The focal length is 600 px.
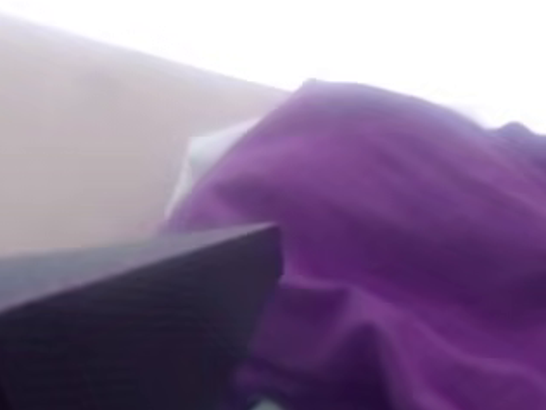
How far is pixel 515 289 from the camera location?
0.181m

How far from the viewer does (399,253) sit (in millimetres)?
195

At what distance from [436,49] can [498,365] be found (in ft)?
1.630

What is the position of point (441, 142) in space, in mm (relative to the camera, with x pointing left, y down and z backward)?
(-59, -22, -203)

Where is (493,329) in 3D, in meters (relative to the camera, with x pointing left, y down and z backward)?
(-0.068, 0.042, -0.181)

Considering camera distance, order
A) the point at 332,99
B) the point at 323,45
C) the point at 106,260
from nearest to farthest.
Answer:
1. the point at 106,260
2. the point at 332,99
3. the point at 323,45

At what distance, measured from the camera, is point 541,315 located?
17.7cm

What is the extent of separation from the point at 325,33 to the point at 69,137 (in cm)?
36.8

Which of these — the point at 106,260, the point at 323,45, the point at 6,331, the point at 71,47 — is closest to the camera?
the point at 6,331

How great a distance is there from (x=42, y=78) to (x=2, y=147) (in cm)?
5.8

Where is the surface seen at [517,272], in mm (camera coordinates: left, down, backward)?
(-78, 24, -181)

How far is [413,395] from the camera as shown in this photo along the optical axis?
0.539 ft

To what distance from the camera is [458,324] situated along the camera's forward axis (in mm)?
183

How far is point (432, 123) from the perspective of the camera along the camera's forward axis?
20.8 cm

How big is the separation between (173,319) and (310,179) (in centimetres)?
13.3

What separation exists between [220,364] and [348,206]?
11.7cm

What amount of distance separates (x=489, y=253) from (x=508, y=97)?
50.0 centimetres

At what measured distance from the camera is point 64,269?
6.7 centimetres

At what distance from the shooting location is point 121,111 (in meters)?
0.351

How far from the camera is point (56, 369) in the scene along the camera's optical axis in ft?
0.193

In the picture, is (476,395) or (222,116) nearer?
(476,395)

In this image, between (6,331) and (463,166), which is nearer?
(6,331)

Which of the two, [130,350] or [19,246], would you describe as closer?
[130,350]
